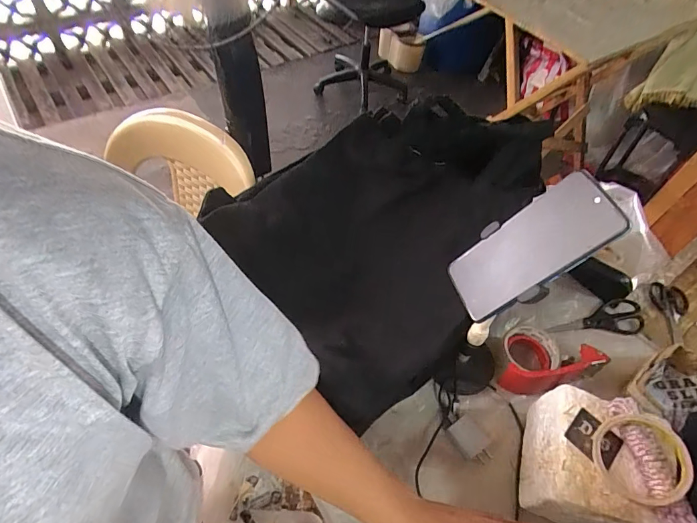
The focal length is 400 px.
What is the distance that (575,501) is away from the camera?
44.1 cm

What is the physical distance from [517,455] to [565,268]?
0.336m

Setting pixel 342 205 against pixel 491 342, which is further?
pixel 491 342

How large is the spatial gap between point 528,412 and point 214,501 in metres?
0.670

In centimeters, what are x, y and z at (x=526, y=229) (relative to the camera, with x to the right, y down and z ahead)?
(17.6, -3.2, 39.6)

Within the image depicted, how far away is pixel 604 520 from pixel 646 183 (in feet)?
8.275

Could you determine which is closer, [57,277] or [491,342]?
[57,277]

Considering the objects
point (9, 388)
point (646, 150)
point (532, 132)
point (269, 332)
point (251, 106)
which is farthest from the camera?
point (646, 150)

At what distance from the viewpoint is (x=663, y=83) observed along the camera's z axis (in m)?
1.888

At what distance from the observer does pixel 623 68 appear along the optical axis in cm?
192.2

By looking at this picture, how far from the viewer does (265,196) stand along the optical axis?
25.87 inches

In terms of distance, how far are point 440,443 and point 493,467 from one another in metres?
0.077

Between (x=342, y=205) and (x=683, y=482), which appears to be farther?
(x=342, y=205)

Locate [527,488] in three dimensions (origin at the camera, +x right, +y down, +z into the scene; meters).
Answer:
(0.234, 0.297, 0.522)

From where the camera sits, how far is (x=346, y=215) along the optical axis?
0.612 m

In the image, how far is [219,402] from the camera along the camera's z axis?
0.306 meters

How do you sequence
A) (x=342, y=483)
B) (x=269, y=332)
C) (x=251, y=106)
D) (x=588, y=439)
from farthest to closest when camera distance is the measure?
(x=251, y=106)
(x=588, y=439)
(x=342, y=483)
(x=269, y=332)

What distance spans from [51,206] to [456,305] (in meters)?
0.540

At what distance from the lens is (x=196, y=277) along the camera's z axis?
0.230 meters

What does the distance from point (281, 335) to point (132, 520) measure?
0.708 ft

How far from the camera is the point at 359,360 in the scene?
50.3cm

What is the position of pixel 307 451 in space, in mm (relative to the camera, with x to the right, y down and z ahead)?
(-40, 185, 390)

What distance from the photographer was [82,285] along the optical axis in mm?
167
